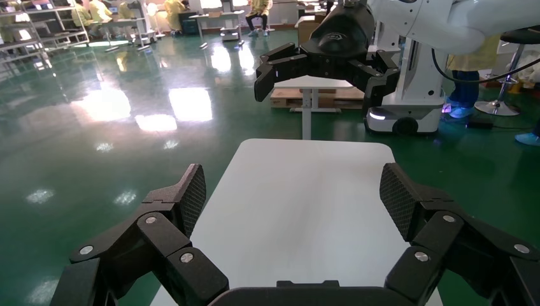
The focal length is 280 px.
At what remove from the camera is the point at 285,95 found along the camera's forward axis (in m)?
2.512

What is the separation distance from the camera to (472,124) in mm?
1967

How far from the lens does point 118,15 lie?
4.816 metres

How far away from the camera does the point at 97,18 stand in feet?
15.512
